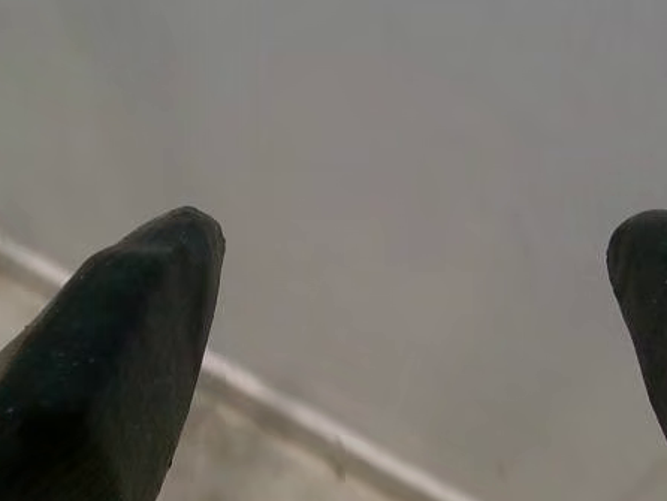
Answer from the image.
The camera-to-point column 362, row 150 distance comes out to 323 millimetres.
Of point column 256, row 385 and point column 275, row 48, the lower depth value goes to point column 275, row 48.
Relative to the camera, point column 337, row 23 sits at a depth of 271 millimetres.
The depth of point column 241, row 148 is 379 millimetres.
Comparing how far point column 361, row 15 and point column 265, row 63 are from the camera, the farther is point column 265, row 63.
